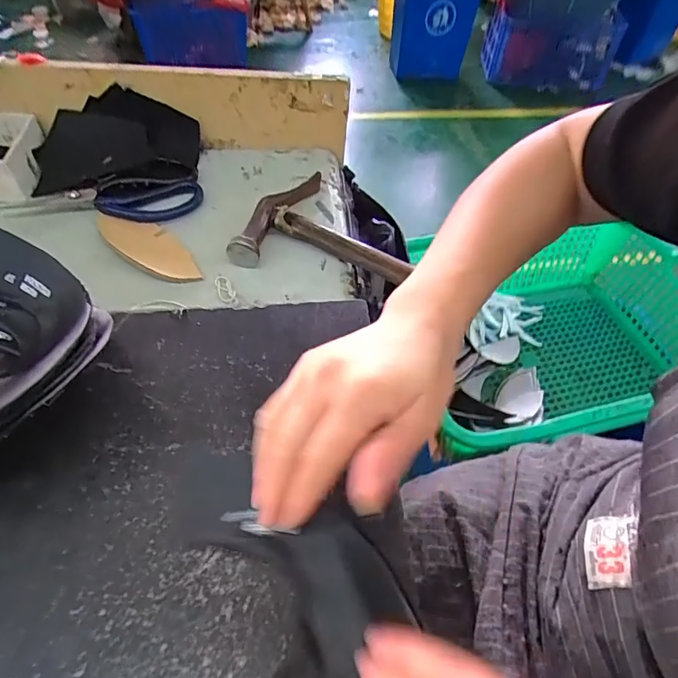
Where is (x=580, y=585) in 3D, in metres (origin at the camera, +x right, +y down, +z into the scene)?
(0.162, 0.165, 0.328)

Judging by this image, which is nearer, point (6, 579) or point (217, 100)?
point (6, 579)

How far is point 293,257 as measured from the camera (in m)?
0.477

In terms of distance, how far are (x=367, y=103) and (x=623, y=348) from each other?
2036mm

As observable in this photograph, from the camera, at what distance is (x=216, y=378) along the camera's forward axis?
0.347m

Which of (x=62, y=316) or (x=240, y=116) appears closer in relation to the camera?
(x=62, y=316)

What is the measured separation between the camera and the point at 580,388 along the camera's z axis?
0.757 meters

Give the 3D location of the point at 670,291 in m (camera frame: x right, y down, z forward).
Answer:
(0.525, -0.076, 0.774)

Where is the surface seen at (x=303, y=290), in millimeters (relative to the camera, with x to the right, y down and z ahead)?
(-33, -45, 450)

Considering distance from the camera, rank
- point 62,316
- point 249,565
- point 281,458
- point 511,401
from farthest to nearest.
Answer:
point 511,401
point 62,316
point 249,565
point 281,458

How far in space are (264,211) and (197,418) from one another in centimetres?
22.5

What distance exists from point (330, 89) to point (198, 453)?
0.422 m

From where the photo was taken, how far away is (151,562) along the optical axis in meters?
0.269

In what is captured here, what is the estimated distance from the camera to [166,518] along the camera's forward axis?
0.926 feet

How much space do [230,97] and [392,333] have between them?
0.413 meters

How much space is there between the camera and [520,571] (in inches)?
14.12

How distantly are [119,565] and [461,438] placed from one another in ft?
1.223

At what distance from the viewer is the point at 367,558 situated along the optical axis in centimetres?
24.9

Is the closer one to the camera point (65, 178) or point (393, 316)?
point (393, 316)

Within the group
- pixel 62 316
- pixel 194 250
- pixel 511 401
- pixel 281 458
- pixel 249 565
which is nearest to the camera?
pixel 281 458

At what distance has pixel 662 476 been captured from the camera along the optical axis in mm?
245

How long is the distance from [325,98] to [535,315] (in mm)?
512

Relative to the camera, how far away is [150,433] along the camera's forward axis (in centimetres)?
31.8
